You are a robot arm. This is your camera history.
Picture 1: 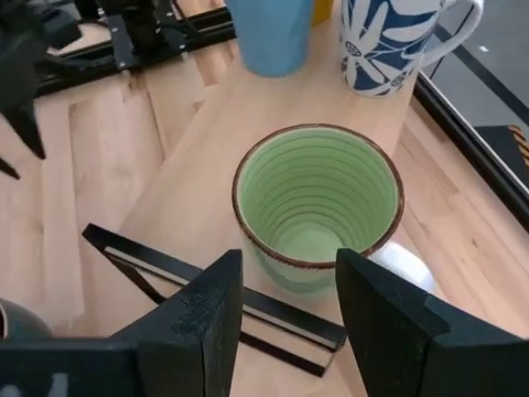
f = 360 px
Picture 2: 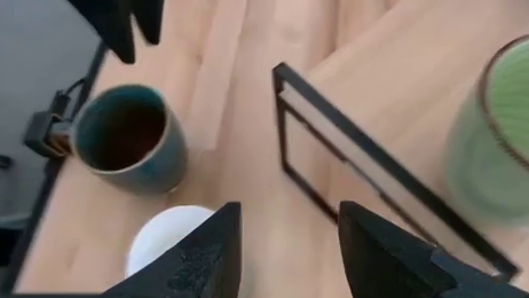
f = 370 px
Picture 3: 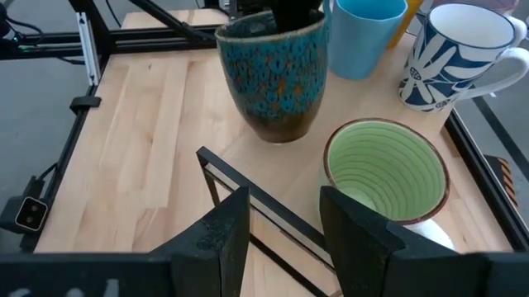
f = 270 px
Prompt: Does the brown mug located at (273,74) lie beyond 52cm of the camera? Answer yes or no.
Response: No

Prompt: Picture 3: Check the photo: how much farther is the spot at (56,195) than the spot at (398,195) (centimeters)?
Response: 22.6cm

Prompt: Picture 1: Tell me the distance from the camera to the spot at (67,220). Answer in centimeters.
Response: 48.7cm

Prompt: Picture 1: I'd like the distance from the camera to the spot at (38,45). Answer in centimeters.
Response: 20.3cm

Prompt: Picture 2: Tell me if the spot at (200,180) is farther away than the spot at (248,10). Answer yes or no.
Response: No

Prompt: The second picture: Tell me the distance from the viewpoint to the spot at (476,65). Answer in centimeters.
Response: 30.5cm

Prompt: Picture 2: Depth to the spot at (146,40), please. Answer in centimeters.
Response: 32.1cm

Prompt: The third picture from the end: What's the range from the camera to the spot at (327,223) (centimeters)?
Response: 25.8cm

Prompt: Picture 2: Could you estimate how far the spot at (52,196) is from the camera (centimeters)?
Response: 45.6cm

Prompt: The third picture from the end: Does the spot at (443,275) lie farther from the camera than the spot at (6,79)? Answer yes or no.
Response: Yes

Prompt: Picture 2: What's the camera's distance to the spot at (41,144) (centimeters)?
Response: 43.8cm

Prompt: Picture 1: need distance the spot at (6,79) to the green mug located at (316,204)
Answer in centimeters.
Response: 20.2cm

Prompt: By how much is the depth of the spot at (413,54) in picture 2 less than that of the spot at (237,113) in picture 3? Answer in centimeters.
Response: 23.7cm

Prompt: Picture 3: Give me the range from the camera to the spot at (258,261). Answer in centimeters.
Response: 39.5cm

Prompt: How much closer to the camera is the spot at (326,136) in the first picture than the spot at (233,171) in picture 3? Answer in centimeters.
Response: 6.8cm

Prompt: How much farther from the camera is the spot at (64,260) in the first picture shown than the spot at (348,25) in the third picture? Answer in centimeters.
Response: 12.0cm

